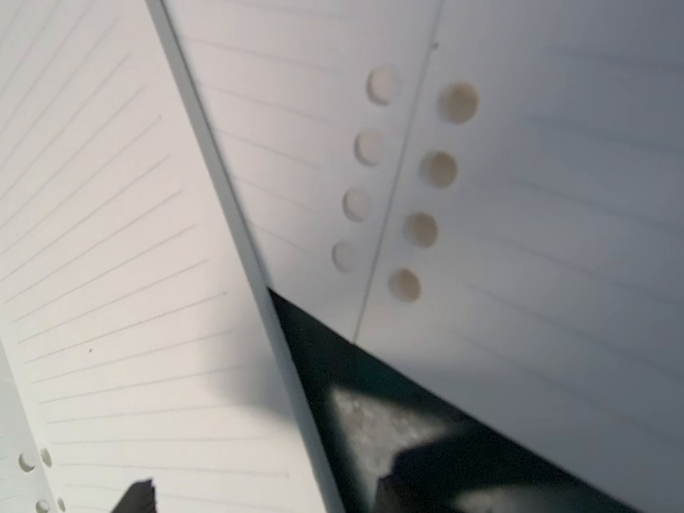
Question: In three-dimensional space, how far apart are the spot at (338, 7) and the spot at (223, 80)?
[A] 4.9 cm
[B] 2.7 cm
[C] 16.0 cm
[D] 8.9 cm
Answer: B

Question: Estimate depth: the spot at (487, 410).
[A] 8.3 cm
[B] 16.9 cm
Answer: A

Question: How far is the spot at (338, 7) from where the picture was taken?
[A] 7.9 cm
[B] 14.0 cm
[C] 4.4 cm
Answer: A

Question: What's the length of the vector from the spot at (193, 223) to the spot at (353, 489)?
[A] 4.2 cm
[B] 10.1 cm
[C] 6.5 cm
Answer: C

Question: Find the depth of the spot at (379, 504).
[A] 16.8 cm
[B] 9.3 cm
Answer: B

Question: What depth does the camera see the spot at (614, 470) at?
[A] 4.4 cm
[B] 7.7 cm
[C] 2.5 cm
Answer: B

